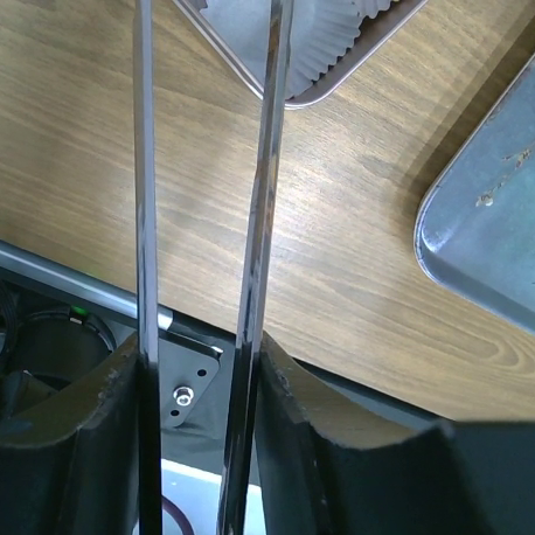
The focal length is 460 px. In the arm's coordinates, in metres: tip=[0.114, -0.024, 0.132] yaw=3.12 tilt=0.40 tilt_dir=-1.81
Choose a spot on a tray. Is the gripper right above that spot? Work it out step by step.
Tray: at (495, 227)
Spot straight below the gripper: (181, 211)
Offset right in the image ≈ 0.194 m
Offset up in the image ≈ -0.016 m
Image right, in the arm's axes = (cos(yaw), sin(yaw)) = (cos(3.12), sin(3.12)) = (-1.000, 0.022)
Image up, in the arm's axes = (-sin(yaw), cos(yaw)) = (-0.022, -1.000)
Move = offset right × image right + offset up × image up = 0.194 × (-1.000, 0.022) + (-0.016) × (-0.022, -1.000) = (-0.194, 0.020) m
New position = tip + move = (0.114, -0.024) + (-0.194, 0.020) = (-0.080, -0.004) m
Distance to move = √((-0.194)² + 0.020²) = 0.195 m
Lined up (within 0.02 m)? 0.195 ≥ 0.02, so no
